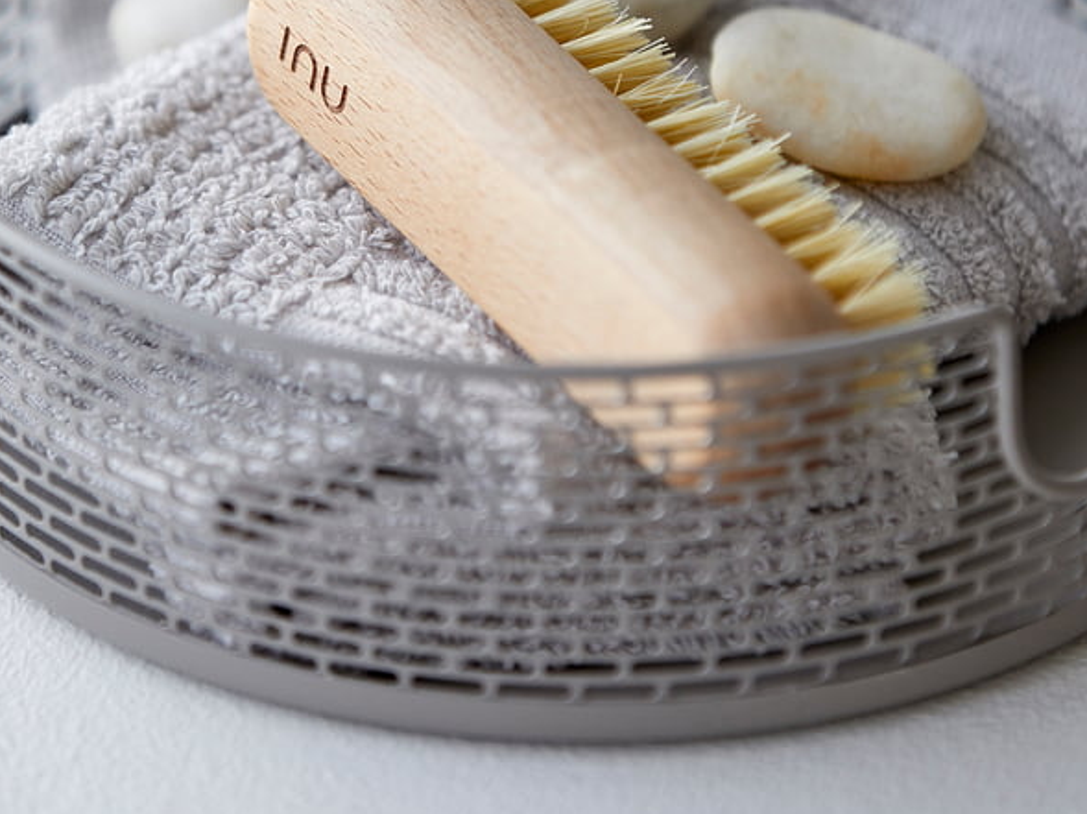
Give me the direct distance from the wooden brush handle seen at (x=508, y=155) to the brush bristles seen at (x=698, y=124). It's about 3.9 cm.
What's the camera depth reading for pixel (x=962, y=10)? Approximately 53.8 cm.
Compute the depth of pixel (x=774, y=28) in camera coordinates. Somewhere near 49.3 cm.
Let me know the depth of the brush bristles seen at (x=698, y=124). The camera is 45.5 cm from the brush bristles seen at (x=698, y=124).
